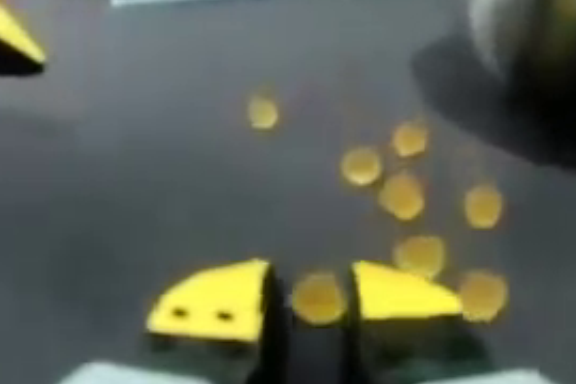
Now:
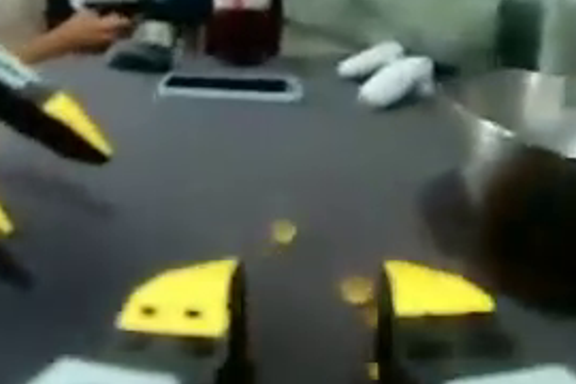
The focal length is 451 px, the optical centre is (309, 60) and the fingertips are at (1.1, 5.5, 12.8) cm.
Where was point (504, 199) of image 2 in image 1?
[515, 34]
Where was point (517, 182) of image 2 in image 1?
[531, 9]
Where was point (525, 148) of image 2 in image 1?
out of view
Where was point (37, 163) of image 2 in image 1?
out of view
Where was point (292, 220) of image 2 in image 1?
[271, 101]
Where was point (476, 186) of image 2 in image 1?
[483, 22]
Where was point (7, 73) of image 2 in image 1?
out of view
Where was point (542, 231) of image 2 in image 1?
[560, 74]
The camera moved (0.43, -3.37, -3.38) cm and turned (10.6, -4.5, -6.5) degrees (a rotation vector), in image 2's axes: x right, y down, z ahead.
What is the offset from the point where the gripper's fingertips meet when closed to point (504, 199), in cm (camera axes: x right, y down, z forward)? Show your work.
Same point in image 1: (515, 34)
Lens distortion: too large to triangulate
Estimated depth ≈ 19.4 cm
Right of the camera ≈ 9.4 cm
Down from the camera ≈ 6.7 cm
From the fingertips = (right, down, depth) - fingertips = (9.4, 6.7, 19.4) - (1.1, 5.5, 12.8) = (8.3, 1.2, 6.6) cm
Between the fingers? no
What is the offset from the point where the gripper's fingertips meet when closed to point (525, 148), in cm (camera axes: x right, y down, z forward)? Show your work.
Same point in image 1: out of view, so can't triangulate
Estimated depth ≈ 17.3 cm
Right of the camera ≈ 9.2 cm
Down from the camera ≈ 3.7 cm
From the fingertips = (right, down, depth) - fingertips = (9.2, 3.7, 17.3) - (1.1, 5.5, 12.8) = (8.1, -1.8, 4.5) cm
Between the fingers? no
